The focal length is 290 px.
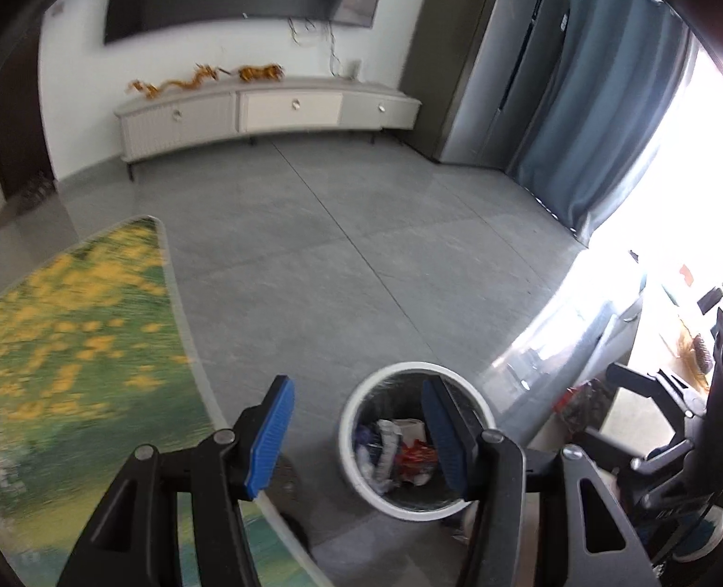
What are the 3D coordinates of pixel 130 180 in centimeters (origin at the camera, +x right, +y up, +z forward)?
(-120.4, 61.2, 105.6)

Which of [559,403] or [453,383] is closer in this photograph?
[453,383]

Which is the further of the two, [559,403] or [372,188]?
[372,188]

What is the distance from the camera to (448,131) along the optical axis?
61.15 inches

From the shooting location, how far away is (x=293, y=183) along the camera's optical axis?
1220mm

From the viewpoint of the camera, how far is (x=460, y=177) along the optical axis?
172.3 cm

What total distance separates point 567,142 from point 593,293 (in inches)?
43.85

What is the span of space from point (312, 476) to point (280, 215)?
89.4cm

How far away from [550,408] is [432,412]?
3.057 ft

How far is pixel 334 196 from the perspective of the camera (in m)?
1.209

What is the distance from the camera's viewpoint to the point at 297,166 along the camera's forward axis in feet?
4.405

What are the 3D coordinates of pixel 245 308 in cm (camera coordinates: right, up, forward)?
(-31.9, -3.9, 74.7)

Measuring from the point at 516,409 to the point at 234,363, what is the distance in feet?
2.611

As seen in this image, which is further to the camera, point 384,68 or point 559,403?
point 384,68

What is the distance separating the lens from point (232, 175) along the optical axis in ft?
3.906

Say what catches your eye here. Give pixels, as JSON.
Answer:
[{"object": "table", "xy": [82, 327]}]

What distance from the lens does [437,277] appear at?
3.275 ft

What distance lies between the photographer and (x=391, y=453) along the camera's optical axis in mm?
451
